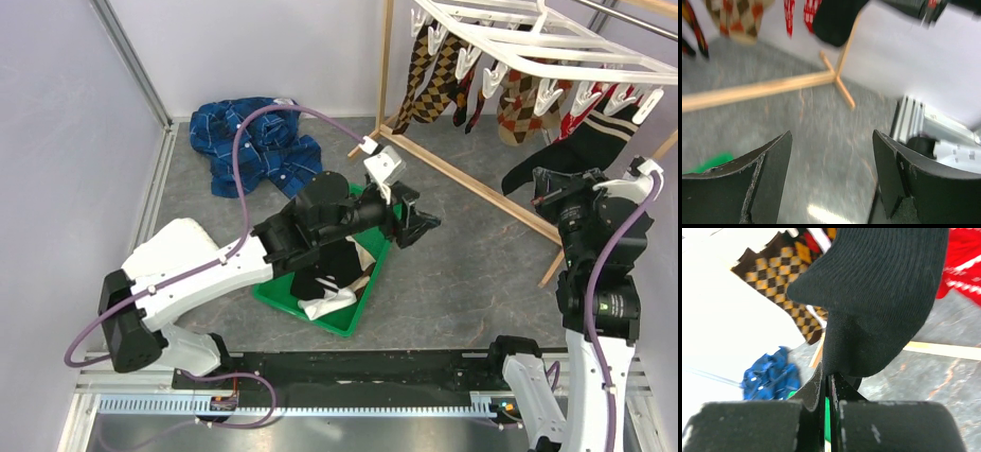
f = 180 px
Q: Are the gripper and the black sock at column 836, row 19 aligned to within 3 cm?
A: Yes.
Q: How far is it, along the gripper's heading, from the fingertips to the black sock at column 836, row 19? Measure in centimeters.
A: 17.9 cm forward.
